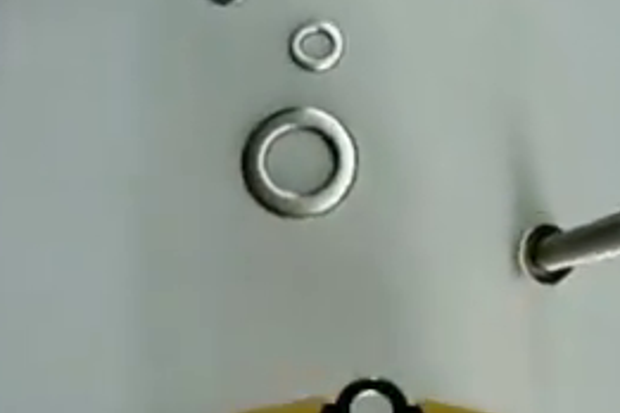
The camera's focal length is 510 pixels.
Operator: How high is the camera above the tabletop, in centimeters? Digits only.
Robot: 15.2
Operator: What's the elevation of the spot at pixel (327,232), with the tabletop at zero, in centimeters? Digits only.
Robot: 0.0
